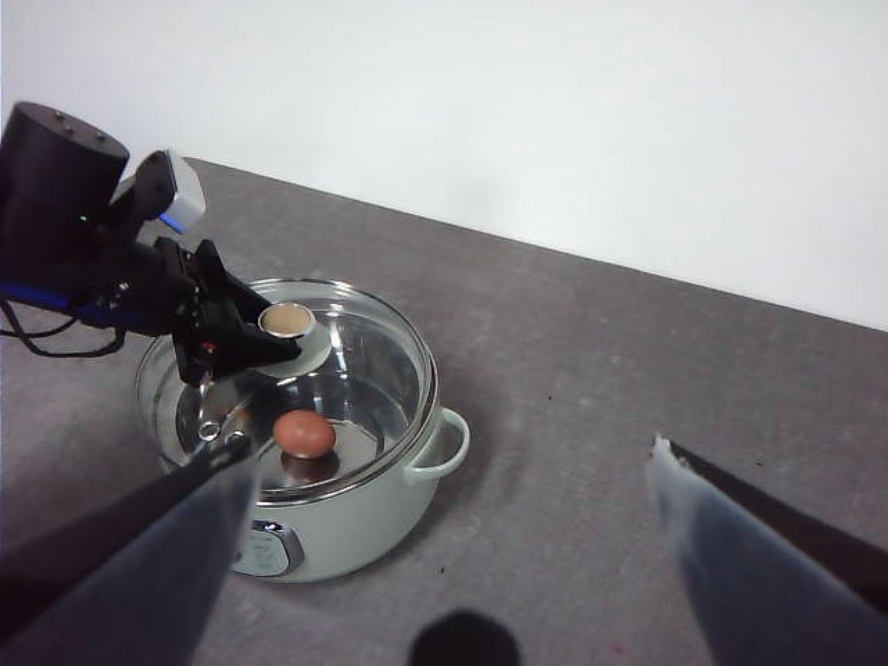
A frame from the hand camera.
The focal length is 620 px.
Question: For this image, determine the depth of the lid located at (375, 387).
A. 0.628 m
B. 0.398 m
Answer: A

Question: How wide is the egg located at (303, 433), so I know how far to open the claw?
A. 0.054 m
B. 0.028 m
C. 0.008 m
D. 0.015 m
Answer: A

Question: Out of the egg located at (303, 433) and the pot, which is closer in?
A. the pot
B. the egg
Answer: A

